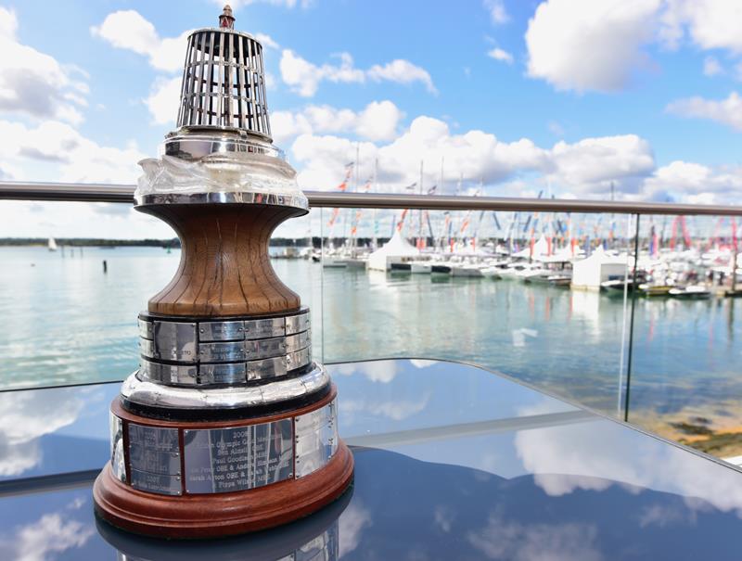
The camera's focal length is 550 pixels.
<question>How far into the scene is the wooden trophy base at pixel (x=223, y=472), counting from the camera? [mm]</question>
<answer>517 millimeters</answer>
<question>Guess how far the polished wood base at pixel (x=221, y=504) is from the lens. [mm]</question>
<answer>509 millimeters</answer>
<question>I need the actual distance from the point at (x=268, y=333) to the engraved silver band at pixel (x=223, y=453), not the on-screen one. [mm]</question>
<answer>120 millimeters</answer>
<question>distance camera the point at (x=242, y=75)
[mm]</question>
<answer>588 millimeters</answer>
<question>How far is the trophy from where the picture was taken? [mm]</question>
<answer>532 millimeters</answer>
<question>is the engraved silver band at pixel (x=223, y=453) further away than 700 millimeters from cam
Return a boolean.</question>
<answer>false</answer>
